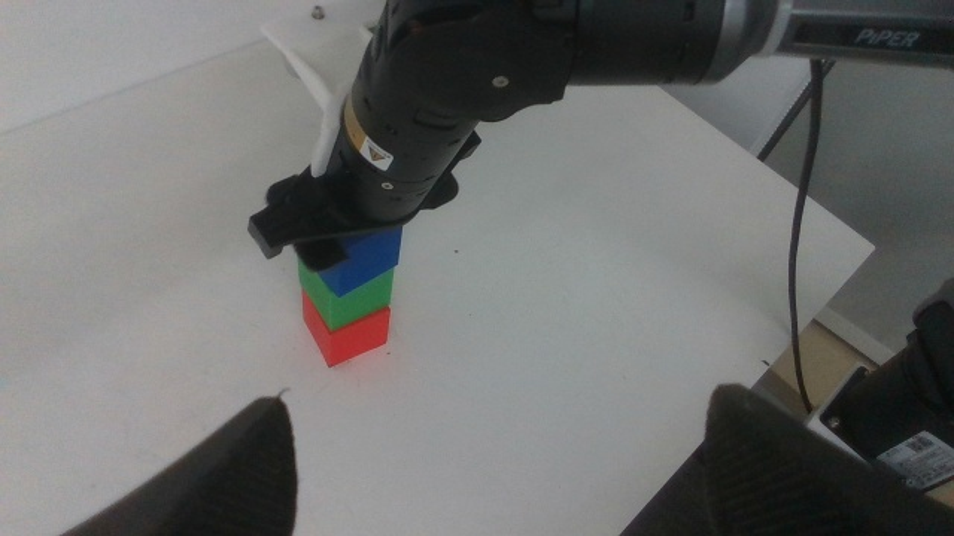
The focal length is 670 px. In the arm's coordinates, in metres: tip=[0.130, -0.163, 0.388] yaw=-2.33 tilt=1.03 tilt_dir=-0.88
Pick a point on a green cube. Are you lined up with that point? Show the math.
Green cube: at (340, 295)
Where the gripper would land if lowered straight down: below the image
Gap right in the image ≈ -0.048 m
Gap up in the image ≈ 0.208 m
Image right, in the arm's axes = (cos(yaw), sin(yaw)) = (cos(-2.33), sin(-2.33)) = (-0.688, -0.725)
Image up, in the arm's axes = (-sin(yaw), cos(yaw)) = (0.725, -0.688)
Move = gap right × image right + gap up × image up = -0.048 × (-0.688, -0.725) + 0.208 × (0.725, -0.688) = (0.184, -0.108) m
Goal = tip + move = (0.130, -0.163) + (0.184, -0.108) = (0.314, -0.271) m
Length of the move = √(0.184² + (-0.108)²) = 0.213 m
Lined up (within 0.02 m)? 0.213 ≥ 0.02, so no
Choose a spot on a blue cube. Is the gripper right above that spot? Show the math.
Blue cube: at (365, 258)
Where the gripper would land if lowered straight down: below the image
Gap right in the image ≈ -0.033 m
Gap up in the image ≈ 0.217 m
Image right, in the arm's axes = (cos(yaw), sin(yaw)) = (cos(-2.33), sin(-2.33)) = (-0.688, -0.725)
Image up, in the arm's axes = (-sin(yaw), cos(yaw)) = (0.725, -0.688)
Move = gap right × image right + gap up × image up = -0.033 × (-0.688, -0.725) + 0.217 × (0.725, -0.688) = (0.180, -0.125) m
Goal = tip + move = (0.130, -0.163) + (0.180, -0.125) = (0.310, -0.288) m
Length of the move = √(0.180² + (-0.125)²) = 0.219 m
Lined up (within 0.02 m)? 0.219 ≥ 0.02, so no
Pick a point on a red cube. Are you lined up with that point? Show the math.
Red cube: at (351, 331)
Where the gripper would land if lowered straight down: below the image
Gap right in the image ≈ -0.041 m
Gap up in the image ≈ 0.213 m
Image right, in the arm's axes = (cos(yaw), sin(yaw)) = (cos(-2.33), sin(-2.33)) = (-0.688, -0.725)
Image up, in the arm's axes = (-sin(yaw), cos(yaw)) = (0.725, -0.688)
Move = gap right × image right + gap up × image up = -0.041 × (-0.688, -0.725) + 0.213 × (0.725, -0.688) = (0.183, -0.117) m
Goal = tip + move = (0.130, -0.163) + (0.183, -0.117) = (0.313, -0.280) m
Length of the move = √(0.183² + (-0.117)²) = 0.217 m
Lined up (within 0.02 m)? 0.217 ≥ 0.02, so no
